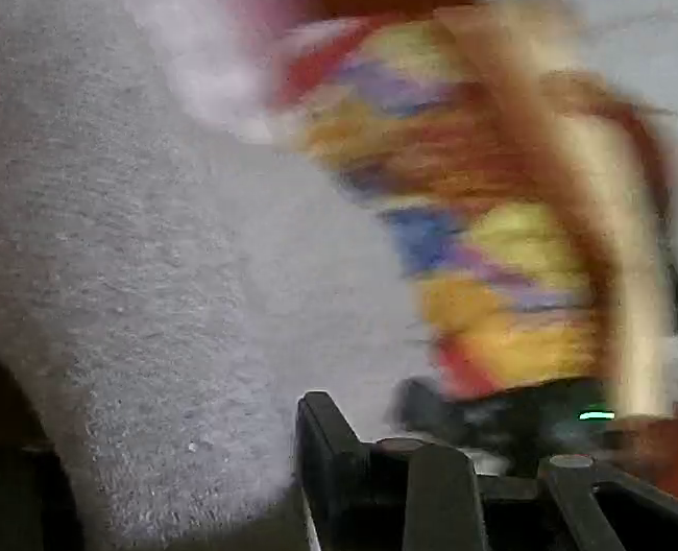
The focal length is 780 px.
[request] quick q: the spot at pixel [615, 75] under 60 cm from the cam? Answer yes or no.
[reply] No
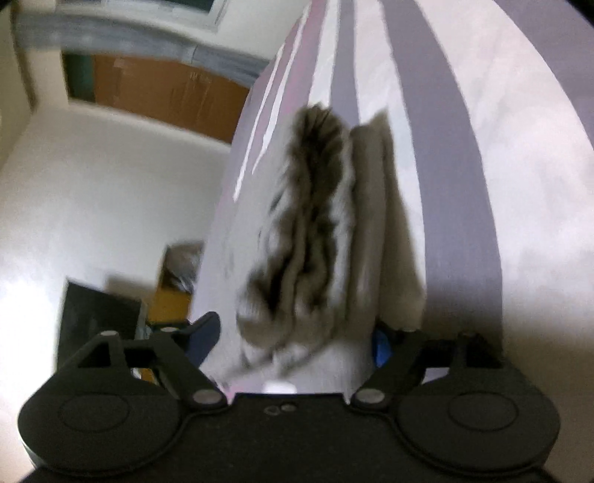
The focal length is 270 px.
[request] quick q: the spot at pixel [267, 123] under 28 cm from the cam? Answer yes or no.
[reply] No
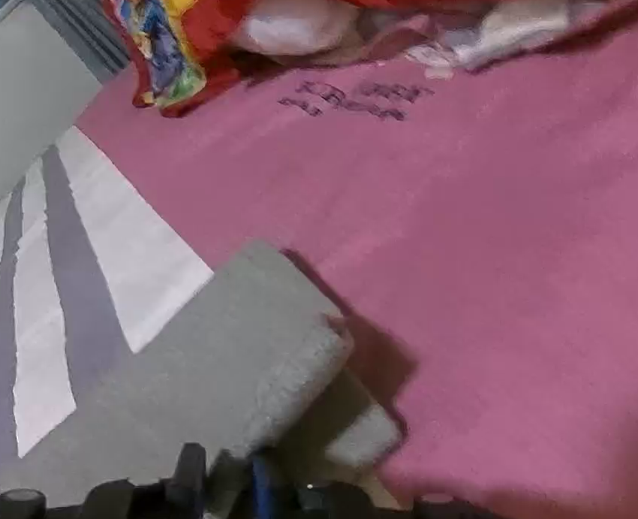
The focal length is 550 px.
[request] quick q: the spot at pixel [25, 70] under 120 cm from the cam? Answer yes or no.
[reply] No
